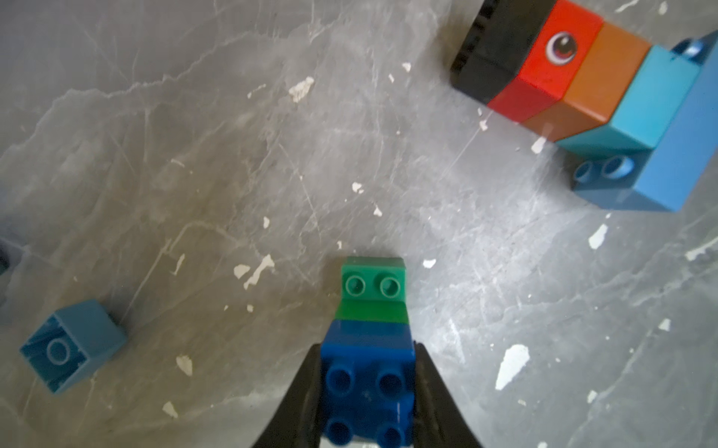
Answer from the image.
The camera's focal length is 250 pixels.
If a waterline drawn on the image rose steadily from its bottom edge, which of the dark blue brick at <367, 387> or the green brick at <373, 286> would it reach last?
The green brick
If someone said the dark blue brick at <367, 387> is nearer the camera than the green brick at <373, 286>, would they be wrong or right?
Right
